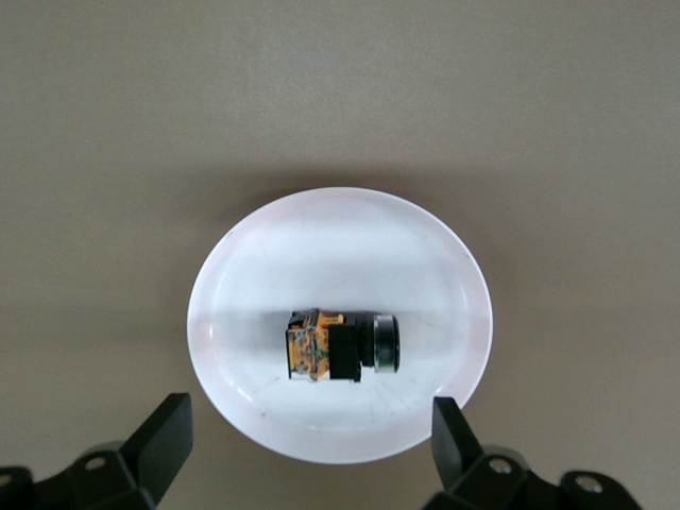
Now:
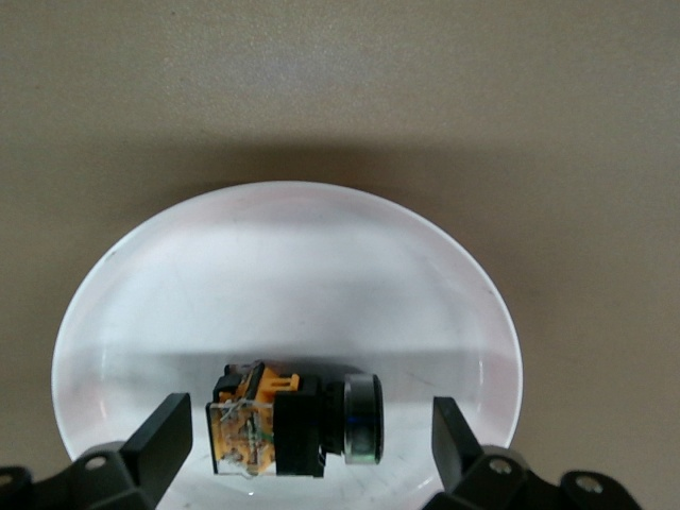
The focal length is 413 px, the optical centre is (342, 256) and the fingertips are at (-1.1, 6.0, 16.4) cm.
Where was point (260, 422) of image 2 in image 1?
[320, 342]
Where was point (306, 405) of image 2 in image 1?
[349, 332]
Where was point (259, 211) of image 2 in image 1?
[318, 207]
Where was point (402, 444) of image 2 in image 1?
[412, 371]
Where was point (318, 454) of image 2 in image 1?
[356, 364]
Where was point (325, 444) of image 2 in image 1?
[361, 358]
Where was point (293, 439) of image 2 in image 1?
[341, 353]
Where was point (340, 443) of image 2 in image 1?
[371, 358]
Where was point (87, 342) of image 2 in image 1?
[205, 294]
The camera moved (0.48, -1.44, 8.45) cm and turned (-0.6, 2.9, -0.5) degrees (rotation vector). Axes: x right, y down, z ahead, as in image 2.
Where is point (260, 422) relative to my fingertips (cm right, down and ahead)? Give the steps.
In image 1: (320, 342)
Lens distortion: small
With the camera's turn undone = (320, 342) rotated by (0.6, -2.9, 0.5) degrees = (298, 338)
Disparity in y = 338 − 422 = -84 px
Pixels from centre = 338 − 256 = 82 px
Depth = (focal length × move down − pixels from centre × move ahead) / disparity = (413 × (-1.44) − 82 × 8.45) / (-84) = (-594.72 − 692.9) / (-84) = -1287.62 / (-84) = 15.3 cm
Right of the camera = (x − centre x) × depth / focal length = (260 − 342) × 15.3 / 413 = -3.0 cm
Down from the camera = (y − centre y) × depth / focal length = (422 − 256) × 15.3 / 413 = 6.1 cm
Offset = (right, down, depth) − fingertips = (-3.0, 6.1, 15.3) − (-1.1, 6.0, 16.4) = (-1.9, 0.1, -1.1) cm
Is that point where the fingertips would close? maybe
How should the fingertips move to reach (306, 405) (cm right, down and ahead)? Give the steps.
In image 1: (349, 332)
Lens distortion: small
With the camera's turn undone = (349, 332) rotated by (0.6, -2.9, 0.5) degrees = (327, 328)
Disparity in y = 328 − 405 = -77 px
Pixels from centre = 328 − 256 = 72 px
Depth = (focal length × move down − pixels from centre × move ahead) / disparity = (413 × (-1.44) − 72 × 8.45) / (-77) = (-594.72 − 608.4) / (-77) = -1203.12 / (-77) = 15.6 cm
Right of the camera = (x − centre x) × depth / focal length = (306 − 342) × 15.6 / 413 = -1.4 cm
Down from the camera = (y − centre y) × depth / focal length = (405 − 256) × 15.6 / 413 = 5.6 cm
Offset = (right, down, depth) − fingertips = (-1.4, 5.6, 15.6) − (-1.1, 6.0, 16.4) = (-0.3, -0.4, -0.8) cm
Is that point where the fingertips would close? yes
